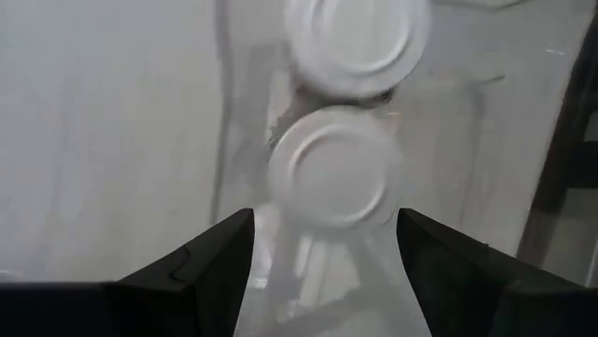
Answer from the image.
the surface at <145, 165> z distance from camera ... 216 millimeters
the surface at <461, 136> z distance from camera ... 220 millimeters
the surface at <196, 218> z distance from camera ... 223 millimeters
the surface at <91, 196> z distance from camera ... 218 millimeters
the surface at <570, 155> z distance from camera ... 225 millimeters
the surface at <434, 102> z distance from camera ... 216 millimeters
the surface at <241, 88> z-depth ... 211 millimeters
